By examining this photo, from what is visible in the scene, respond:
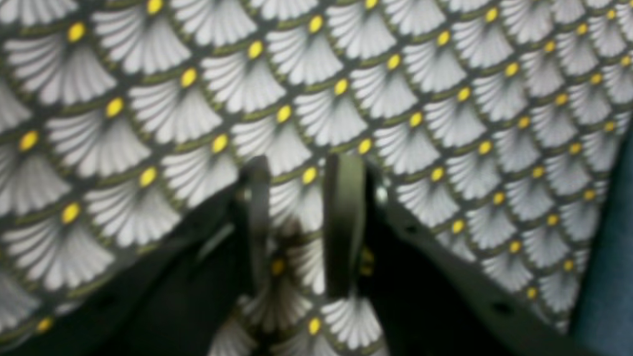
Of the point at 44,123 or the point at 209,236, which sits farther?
the point at 44,123

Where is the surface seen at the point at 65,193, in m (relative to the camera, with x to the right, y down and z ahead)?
(-0.088, 0.005, 0.114)

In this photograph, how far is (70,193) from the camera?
4.49 inches

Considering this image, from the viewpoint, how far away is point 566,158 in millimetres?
183

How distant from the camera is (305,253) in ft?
0.454

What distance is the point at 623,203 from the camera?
0.595 ft

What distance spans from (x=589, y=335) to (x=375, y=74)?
0.172m

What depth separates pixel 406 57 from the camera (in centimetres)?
15.6

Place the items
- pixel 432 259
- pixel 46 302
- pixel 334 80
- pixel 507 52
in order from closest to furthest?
pixel 432 259, pixel 46 302, pixel 334 80, pixel 507 52

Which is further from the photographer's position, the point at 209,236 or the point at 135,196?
the point at 135,196

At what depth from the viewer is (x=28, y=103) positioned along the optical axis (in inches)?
4.41

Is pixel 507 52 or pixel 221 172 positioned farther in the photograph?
pixel 507 52

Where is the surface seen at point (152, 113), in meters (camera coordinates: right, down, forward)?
(-0.061, -0.024, 0.123)

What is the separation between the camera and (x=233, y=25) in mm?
134

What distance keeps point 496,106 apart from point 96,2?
174mm

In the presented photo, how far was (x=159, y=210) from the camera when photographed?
122 mm

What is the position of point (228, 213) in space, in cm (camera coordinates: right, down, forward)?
(-2.4, 1.0, 9.1)

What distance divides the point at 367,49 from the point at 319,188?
6.4 centimetres

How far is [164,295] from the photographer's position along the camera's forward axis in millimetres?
65

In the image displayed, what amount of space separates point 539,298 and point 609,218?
58mm

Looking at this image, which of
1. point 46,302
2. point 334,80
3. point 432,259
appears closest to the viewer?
point 432,259

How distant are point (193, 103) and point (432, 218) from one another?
11.4 cm

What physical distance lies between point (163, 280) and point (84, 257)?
6.9 centimetres
